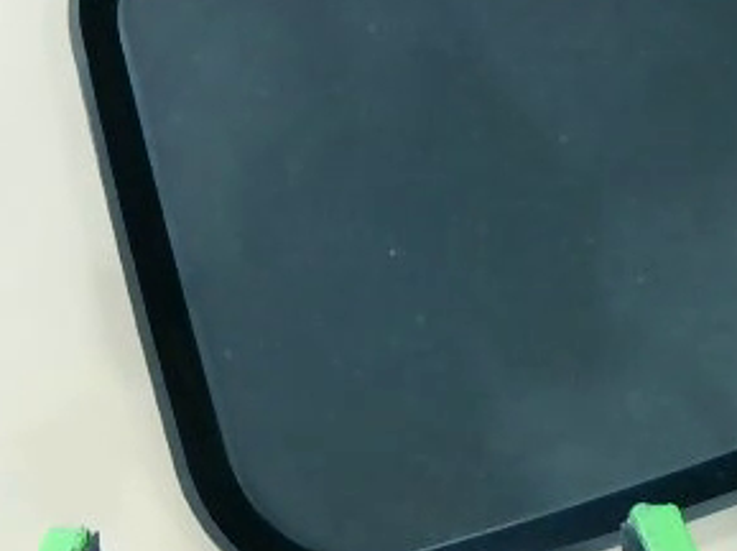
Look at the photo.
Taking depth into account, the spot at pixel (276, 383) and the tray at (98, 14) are 14.2 centimeters apart.
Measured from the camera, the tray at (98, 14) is 30.4 centimeters away.
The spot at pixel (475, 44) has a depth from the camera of 29.5 centimeters.
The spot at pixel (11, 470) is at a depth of 29.4 centimeters.
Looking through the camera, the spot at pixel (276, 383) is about 28.5 centimeters away.
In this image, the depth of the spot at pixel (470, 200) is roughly 28.8 centimeters.
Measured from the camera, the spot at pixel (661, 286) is 27.7 centimeters away.
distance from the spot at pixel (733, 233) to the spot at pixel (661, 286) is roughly 3.0 centimeters
